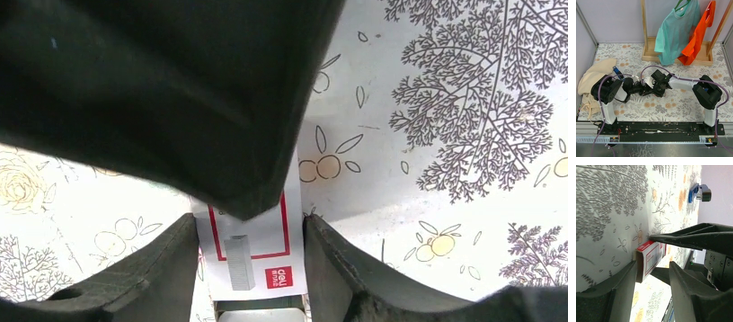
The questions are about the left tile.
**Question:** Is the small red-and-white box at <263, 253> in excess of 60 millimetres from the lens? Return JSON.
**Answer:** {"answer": true}

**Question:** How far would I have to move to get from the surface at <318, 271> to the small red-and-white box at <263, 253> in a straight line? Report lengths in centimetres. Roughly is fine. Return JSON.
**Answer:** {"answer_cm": 4}

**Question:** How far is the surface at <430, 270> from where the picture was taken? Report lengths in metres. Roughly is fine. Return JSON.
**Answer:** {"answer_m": 0.17}

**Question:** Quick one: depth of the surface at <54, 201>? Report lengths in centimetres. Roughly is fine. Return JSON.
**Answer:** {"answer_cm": 14}

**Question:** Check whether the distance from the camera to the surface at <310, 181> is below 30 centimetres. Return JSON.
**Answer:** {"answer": true}

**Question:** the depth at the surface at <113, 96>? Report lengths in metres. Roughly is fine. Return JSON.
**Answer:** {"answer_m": 0.07}

